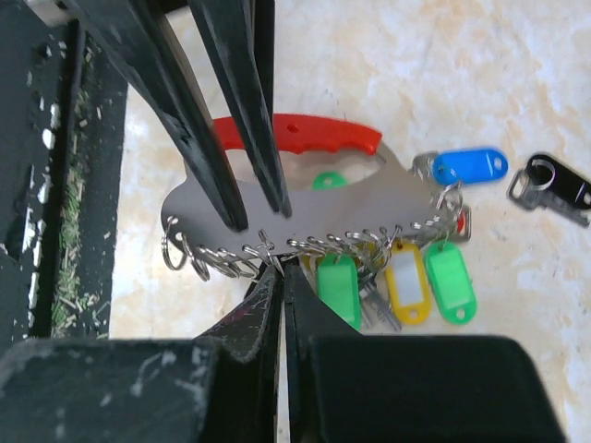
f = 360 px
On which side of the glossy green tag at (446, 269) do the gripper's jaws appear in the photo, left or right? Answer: left
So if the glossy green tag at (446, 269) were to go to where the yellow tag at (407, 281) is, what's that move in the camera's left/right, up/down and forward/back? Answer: left by 2.2cm; down by 0.7cm; forward by 0.0cm
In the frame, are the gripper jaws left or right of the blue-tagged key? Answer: left
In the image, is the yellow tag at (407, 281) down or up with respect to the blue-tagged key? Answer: down
